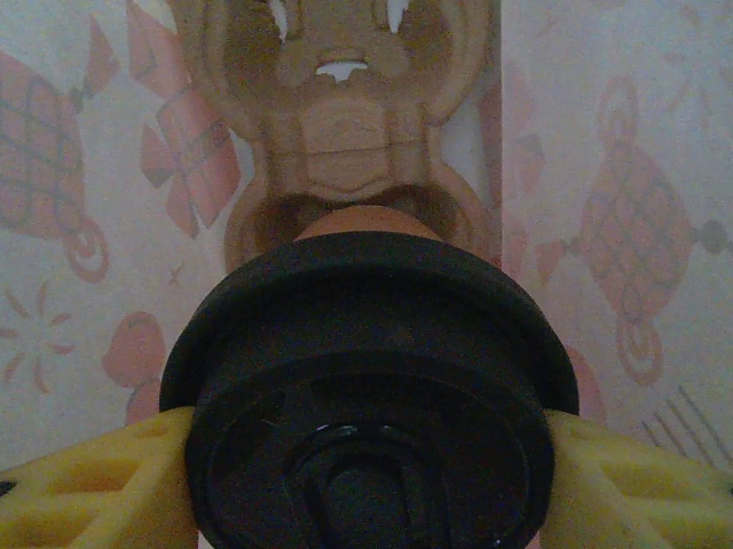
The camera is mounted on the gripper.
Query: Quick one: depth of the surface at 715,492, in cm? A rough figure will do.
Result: Estimated at 6 cm.
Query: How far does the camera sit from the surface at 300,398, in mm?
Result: 71 mm or so.
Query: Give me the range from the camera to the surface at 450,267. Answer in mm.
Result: I'd say 77 mm.
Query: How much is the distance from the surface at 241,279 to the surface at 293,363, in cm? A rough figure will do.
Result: That's roughly 2 cm.
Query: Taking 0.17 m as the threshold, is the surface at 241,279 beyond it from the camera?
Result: no
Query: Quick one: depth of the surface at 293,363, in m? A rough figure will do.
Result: Maybe 0.07 m.
